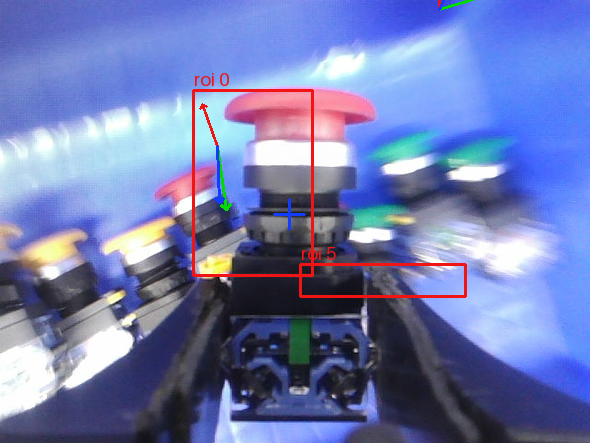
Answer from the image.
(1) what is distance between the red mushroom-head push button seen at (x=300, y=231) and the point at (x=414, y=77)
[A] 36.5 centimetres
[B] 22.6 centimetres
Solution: B
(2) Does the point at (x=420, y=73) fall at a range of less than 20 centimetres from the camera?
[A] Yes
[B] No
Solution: B
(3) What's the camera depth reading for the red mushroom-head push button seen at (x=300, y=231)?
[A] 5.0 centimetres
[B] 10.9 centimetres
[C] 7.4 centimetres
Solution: B
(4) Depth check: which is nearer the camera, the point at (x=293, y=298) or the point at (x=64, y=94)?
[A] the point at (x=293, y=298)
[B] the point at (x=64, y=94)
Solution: A
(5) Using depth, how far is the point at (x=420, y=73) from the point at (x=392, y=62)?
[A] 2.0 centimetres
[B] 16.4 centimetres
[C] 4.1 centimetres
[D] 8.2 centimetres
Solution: A
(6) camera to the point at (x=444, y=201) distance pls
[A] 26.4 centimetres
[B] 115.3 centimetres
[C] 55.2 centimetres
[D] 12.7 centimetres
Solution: A
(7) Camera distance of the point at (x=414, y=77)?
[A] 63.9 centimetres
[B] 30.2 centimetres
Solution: B
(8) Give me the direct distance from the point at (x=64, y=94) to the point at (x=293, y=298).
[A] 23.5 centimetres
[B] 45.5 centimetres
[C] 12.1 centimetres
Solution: A
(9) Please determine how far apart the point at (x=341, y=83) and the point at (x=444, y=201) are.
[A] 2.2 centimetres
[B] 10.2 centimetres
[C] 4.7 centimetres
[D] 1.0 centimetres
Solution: B
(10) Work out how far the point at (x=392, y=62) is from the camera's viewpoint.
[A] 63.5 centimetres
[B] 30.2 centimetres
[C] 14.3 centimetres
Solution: B
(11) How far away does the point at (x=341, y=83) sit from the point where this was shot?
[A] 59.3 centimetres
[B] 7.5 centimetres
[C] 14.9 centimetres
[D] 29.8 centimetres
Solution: D
